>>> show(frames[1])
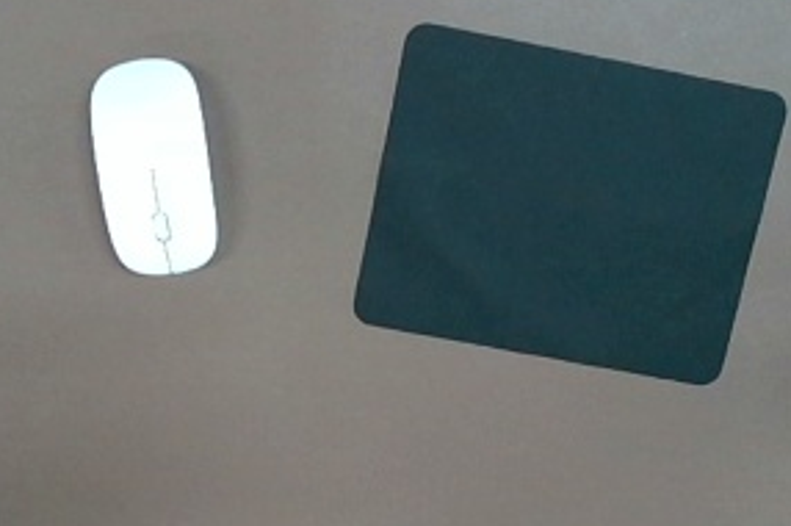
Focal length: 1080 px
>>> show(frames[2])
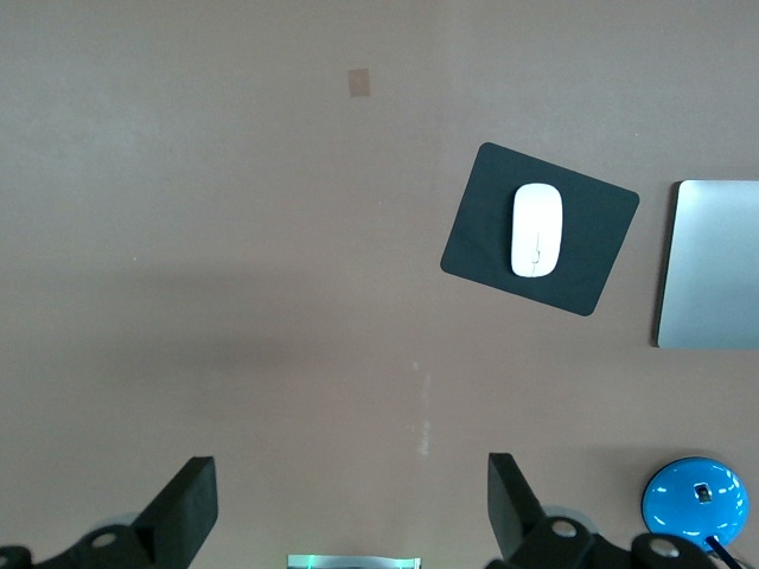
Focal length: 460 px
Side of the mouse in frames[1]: left.
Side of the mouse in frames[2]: right.
